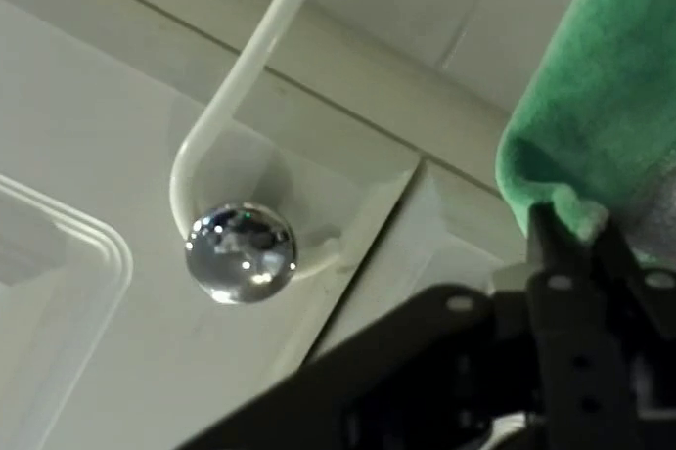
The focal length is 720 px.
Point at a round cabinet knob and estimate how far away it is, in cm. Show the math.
Position in the image: (239, 247)
Opposite edges: (186, 256), (296, 249)
Size in pixels = sqrt((296 - 186)^2 + (256 - 249)^2) = 110 px
Actual size: about 3.1 cm
Depth = focal length * actual size / size in pixels = 720 * 3.1 / 110 = 20.3 cm
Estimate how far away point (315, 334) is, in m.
0.239
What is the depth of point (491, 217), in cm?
24.4
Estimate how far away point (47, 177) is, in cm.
20.9
